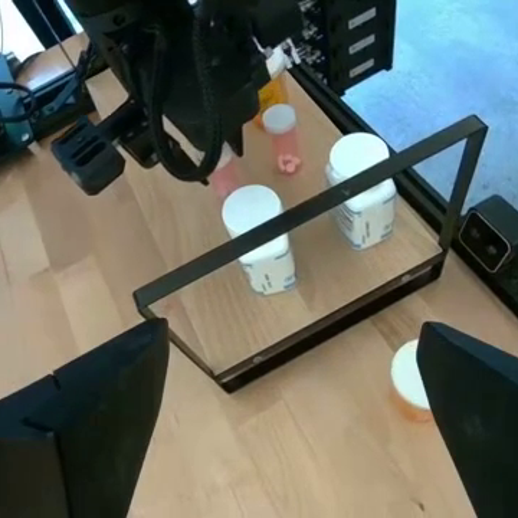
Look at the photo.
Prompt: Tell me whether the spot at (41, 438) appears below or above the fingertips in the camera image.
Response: In the camera image, the spot at (41, 438) is below the fingertips.

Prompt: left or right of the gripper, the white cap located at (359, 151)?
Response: Right, judging by the image.

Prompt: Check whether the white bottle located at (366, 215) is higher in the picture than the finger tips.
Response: Yes.

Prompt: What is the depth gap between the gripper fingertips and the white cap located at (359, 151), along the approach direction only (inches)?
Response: 8.7 inches from the fingertips.

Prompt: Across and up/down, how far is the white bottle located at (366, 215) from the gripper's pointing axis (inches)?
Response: The alignment correction needed for the white bottle located at (366, 215) in the gripper's own frame is 2.7 inches to the right and 0.9 inches down.

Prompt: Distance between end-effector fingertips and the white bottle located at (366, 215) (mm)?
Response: My estimate: 233 millimetres.

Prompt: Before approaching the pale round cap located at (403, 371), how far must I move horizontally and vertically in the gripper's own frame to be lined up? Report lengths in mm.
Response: Go 86 millimetres to the right and 112 millimetres down.

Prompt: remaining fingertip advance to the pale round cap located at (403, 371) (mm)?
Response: Estimated 161 millimetres.

